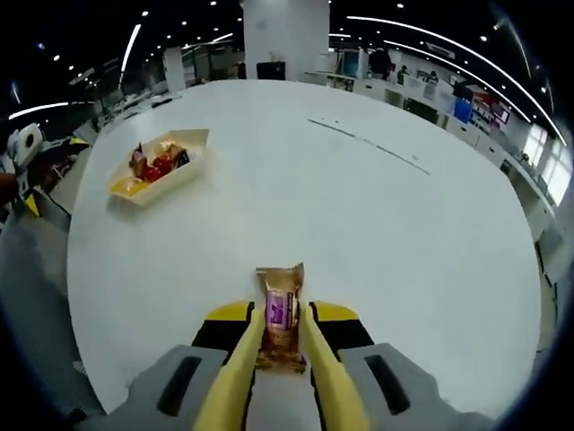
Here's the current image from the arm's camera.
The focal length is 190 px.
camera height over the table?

14.9 centimetres

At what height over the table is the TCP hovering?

1.7 centimetres

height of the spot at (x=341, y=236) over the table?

0.0 centimetres

